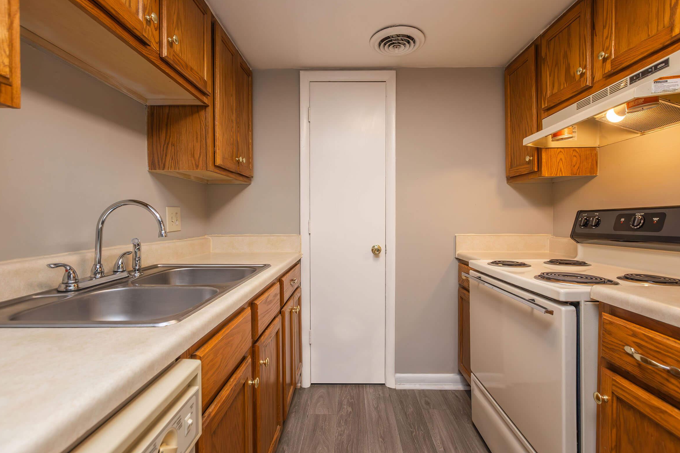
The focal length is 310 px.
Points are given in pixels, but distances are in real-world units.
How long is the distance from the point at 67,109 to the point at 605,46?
6.83 ft

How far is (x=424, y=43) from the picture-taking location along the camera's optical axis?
1812mm

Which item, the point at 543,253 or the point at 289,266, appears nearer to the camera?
the point at 289,266

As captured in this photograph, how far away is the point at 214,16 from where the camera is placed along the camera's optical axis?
1.55m

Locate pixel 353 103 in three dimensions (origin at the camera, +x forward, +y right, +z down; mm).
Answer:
(2080, 89, -810)

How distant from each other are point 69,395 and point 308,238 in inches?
67.4

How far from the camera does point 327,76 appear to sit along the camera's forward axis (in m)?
2.08

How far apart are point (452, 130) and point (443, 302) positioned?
45.6 inches

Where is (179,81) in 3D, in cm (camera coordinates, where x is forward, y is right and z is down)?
(123, -63, -56)

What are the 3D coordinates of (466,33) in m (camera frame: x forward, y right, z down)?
(1.72, 0.69, -1.05)

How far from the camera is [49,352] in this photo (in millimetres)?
538

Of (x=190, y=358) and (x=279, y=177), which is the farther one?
(x=279, y=177)

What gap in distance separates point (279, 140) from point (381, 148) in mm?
684

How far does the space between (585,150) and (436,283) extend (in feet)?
3.75

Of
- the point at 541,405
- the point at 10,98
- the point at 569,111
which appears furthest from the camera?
the point at 569,111

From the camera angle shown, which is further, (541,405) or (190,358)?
(541,405)

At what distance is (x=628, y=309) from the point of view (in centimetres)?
87

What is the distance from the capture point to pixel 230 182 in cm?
210

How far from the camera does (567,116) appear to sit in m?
1.41

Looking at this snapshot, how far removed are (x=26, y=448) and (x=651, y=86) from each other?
152 cm

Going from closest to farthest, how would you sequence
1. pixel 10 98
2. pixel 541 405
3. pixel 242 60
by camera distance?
pixel 10 98
pixel 541 405
pixel 242 60

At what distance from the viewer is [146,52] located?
102 centimetres

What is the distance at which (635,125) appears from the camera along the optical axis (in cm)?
129
